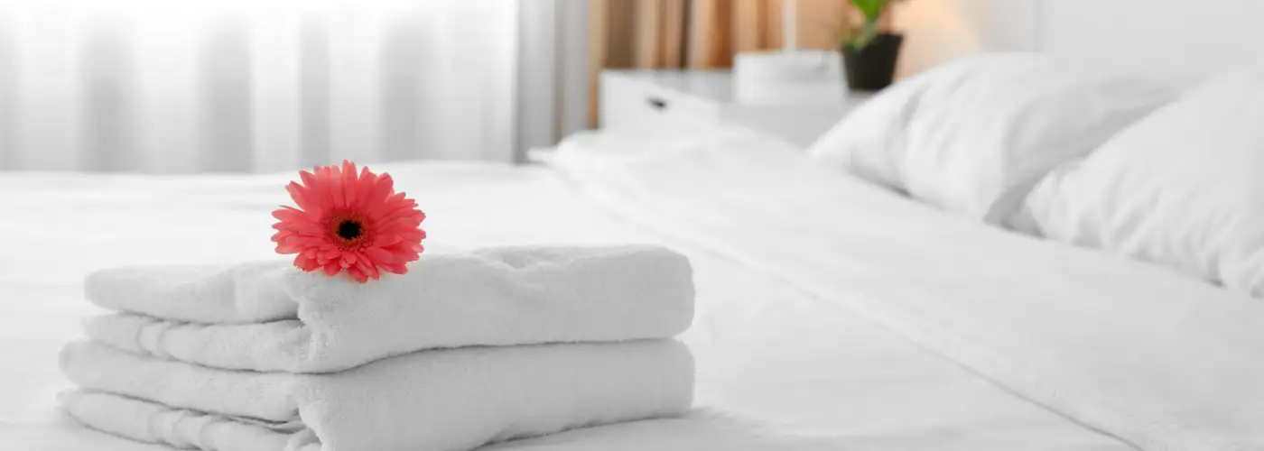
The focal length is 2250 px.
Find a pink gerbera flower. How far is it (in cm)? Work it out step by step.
Position in the image: (349, 224)
Opposite edges: (272, 212), (425, 235)
Size in the image = √((425 − 272)² + (235 − 212)²) = 155 px
Real size ≈ 10.0 cm
Distance = focal length × real size ÷ size in the image = 2250 × 10.0 ÷ 155 = 145.2 cm
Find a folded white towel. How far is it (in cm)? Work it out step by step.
Position in the image: (395, 308)
Opposite edges: (91, 322), (692, 292)
Size in the image = √((692 − 91)² + (322 − 292)²) = 602 px
Real size ≈ 40.5 cm
Distance = focal length × real size ÷ size in the image = 2250 × 40.5 ÷ 602 = 151.4 cm
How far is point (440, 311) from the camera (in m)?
1.491
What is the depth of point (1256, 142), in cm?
197.8
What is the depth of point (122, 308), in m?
1.579
